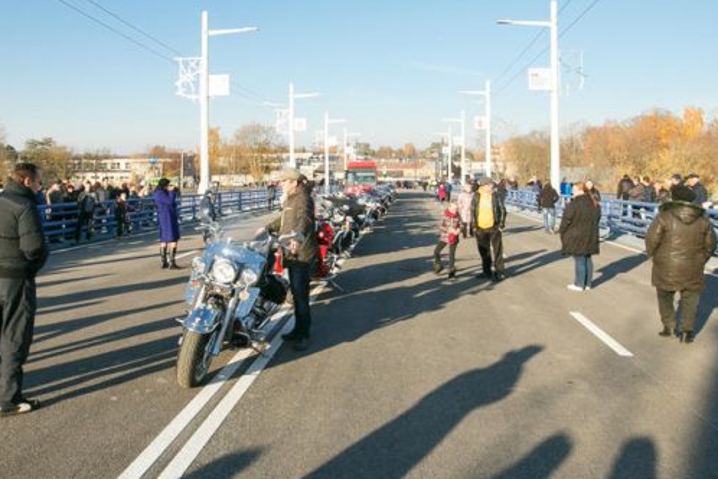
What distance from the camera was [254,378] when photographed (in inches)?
273

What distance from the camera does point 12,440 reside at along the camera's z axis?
5190 mm

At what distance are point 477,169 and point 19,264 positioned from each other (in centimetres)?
7172

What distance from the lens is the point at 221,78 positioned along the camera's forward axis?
27540mm

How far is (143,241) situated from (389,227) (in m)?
10.4

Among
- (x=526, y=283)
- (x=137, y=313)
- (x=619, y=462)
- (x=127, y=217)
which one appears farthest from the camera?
(x=127, y=217)

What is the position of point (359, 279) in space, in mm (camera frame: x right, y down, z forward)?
(4, 756, 14347)

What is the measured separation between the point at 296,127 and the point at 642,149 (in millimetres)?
36511

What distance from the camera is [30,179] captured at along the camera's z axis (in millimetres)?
6078

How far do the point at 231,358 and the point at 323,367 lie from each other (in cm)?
102

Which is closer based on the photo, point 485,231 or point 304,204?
point 304,204

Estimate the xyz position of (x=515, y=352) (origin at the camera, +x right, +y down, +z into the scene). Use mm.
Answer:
(1656, 1207, 8102)

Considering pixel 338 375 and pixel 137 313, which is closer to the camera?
pixel 338 375

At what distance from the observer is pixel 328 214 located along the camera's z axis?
15.1 metres

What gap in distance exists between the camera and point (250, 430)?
5.41 meters

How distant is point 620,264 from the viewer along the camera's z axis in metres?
17.8

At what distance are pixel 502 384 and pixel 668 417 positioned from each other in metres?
1.42

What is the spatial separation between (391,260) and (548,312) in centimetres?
714

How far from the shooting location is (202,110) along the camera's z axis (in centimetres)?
2755

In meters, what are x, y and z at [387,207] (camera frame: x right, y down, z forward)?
(1.62, -1.88, 44.59)

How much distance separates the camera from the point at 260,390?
6535 mm

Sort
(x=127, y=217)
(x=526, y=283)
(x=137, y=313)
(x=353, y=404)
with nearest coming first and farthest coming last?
(x=353, y=404)
(x=137, y=313)
(x=526, y=283)
(x=127, y=217)

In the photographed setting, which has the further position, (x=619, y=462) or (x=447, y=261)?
(x=447, y=261)
